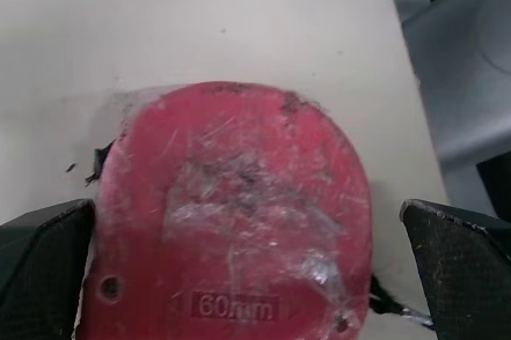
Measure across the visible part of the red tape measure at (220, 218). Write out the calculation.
True size ≈ 5.4 cm
Opposite edges: (97, 214), (371, 223)
Apparent size = √((371 - 97)² + (223 - 214)²) = 274 px
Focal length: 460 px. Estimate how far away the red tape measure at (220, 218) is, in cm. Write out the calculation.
Depth = focal length · true size / apparent size = 460 · 5.4 / 274 = 9.1 cm
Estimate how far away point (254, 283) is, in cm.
8.4
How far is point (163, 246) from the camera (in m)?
0.086
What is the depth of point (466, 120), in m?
0.238
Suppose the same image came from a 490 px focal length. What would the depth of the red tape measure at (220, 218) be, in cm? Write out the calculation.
Depth = focal length · true size / apparent size = 490 · 5.4 / 274 = 9.7 cm
